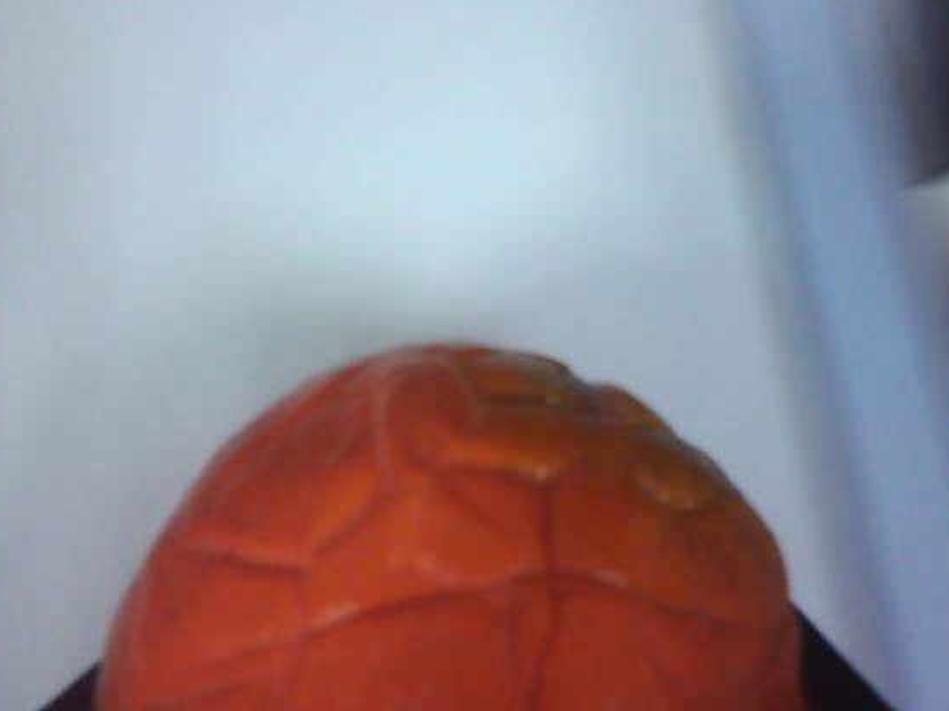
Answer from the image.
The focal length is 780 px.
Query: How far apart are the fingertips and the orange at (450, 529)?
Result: Close to 3.8 centimetres.
